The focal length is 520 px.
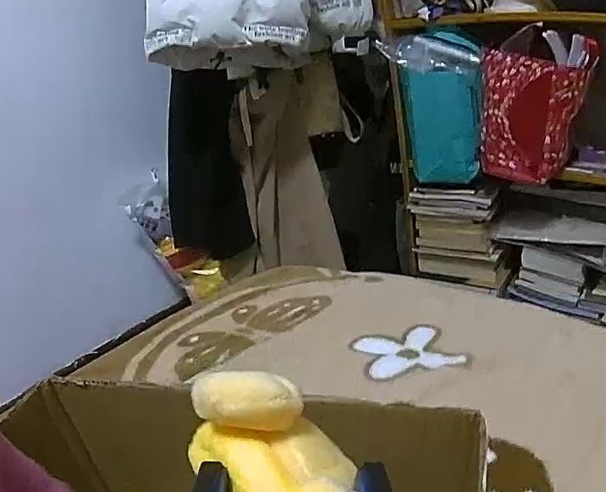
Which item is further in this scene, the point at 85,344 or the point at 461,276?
the point at 85,344

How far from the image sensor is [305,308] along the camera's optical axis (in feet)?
1.867

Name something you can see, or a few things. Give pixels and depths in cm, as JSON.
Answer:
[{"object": "open cardboard box", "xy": [117, 451], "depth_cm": 28.1}]

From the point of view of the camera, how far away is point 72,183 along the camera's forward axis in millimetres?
1181

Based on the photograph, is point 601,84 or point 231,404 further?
point 601,84

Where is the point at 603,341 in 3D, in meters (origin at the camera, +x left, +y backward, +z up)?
(-0.276, -0.417, -0.076)

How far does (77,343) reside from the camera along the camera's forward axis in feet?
4.043

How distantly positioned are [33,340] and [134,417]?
1.058 m

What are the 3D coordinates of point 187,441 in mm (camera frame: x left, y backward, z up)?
(61, -257, -102)

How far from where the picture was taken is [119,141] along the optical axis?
1.255 m

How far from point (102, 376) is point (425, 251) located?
83.3 centimetres

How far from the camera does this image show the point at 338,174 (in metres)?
1.265

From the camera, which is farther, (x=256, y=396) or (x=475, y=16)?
(x=475, y=16)

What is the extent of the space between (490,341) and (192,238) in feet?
2.892

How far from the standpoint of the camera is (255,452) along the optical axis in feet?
0.371

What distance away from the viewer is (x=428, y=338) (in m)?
0.458

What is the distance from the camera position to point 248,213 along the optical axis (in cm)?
121.9

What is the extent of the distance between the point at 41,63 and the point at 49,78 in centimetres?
4.2
